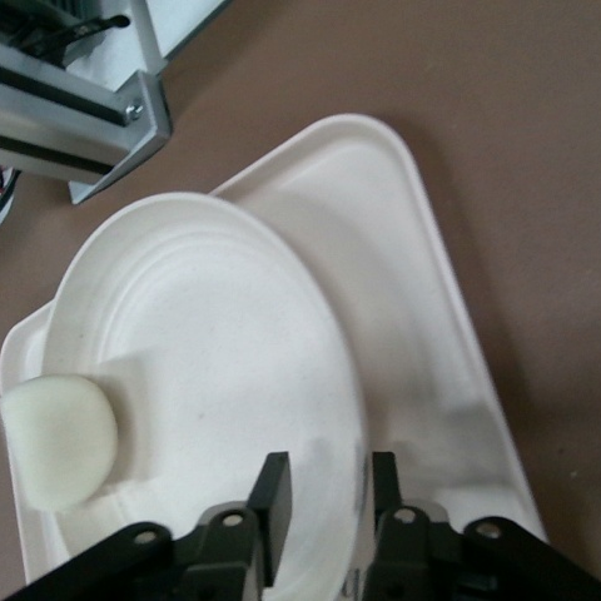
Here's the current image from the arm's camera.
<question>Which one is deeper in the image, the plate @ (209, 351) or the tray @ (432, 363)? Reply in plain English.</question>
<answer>Between the tray @ (432, 363) and the plate @ (209, 351), the more distant from the lens is the plate.</answer>
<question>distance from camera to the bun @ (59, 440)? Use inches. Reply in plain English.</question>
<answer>Seen from the camera, the bun @ (59, 440) lies at a depth of 8.4 inches.</answer>
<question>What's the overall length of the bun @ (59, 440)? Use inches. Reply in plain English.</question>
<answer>At full length, the bun @ (59, 440) measures close to 2.4 inches.</answer>
